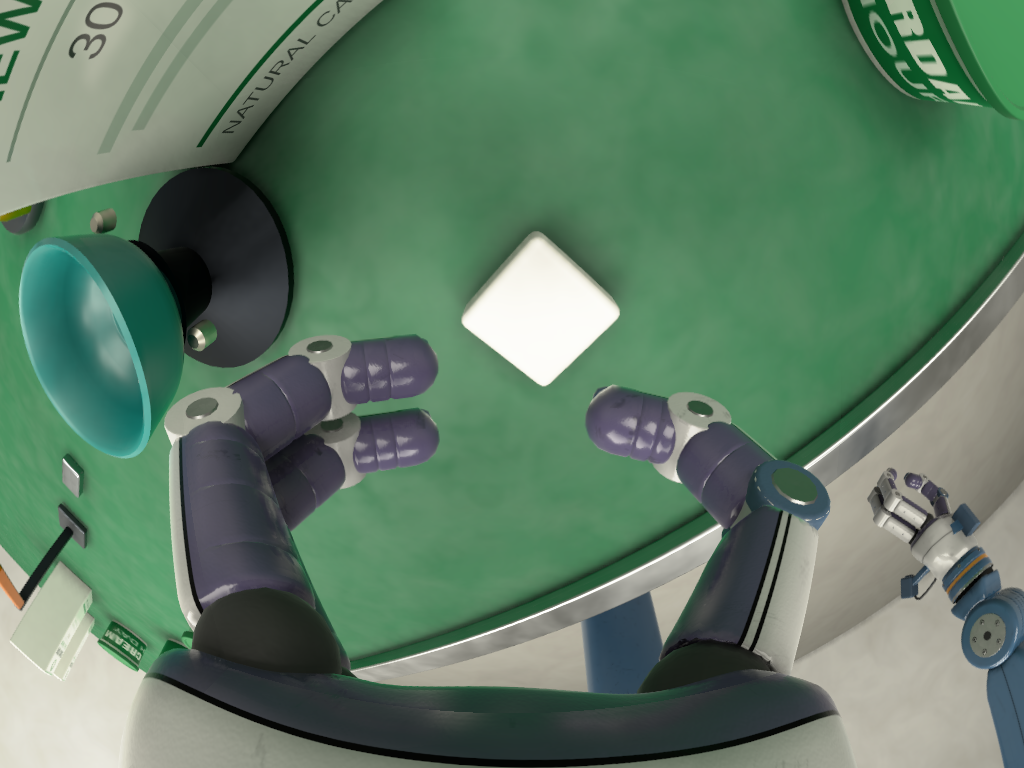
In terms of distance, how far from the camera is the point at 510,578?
0.960 ft

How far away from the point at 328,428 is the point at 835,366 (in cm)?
26.3

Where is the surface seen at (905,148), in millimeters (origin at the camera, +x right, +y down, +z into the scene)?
(218, -131, 131)

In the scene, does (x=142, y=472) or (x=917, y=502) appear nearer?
(x=142, y=472)

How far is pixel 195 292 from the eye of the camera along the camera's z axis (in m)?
0.145

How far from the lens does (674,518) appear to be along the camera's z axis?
25.9cm

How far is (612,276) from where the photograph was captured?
181 millimetres

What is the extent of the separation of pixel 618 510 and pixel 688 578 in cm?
176.3

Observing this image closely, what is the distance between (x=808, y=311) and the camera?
0.184 meters

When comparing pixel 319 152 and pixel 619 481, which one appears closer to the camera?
pixel 319 152

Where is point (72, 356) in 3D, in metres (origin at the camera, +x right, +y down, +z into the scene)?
(-0.190, -0.012, 0.109)

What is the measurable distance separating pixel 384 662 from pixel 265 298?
0.381 meters

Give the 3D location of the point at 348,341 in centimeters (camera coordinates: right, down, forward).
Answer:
(-4.0, -1.0, 9.8)

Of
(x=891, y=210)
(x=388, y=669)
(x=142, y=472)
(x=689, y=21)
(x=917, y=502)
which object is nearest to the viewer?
(x=689, y=21)

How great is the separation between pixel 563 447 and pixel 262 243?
0.186m

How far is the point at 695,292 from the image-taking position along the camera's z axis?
7.20 inches

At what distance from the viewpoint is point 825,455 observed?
21.1cm

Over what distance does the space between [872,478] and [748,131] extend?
6.687ft

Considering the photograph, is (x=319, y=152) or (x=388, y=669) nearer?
(x=319, y=152)

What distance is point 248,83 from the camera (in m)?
0.106

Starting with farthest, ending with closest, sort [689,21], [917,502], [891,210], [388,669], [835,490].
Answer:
1. [917,502]
2. [835,490]
3. [388,669]
4. [891,210]
5. [689,21]

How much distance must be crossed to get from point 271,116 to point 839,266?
292mm

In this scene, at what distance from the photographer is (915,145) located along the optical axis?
129 mm
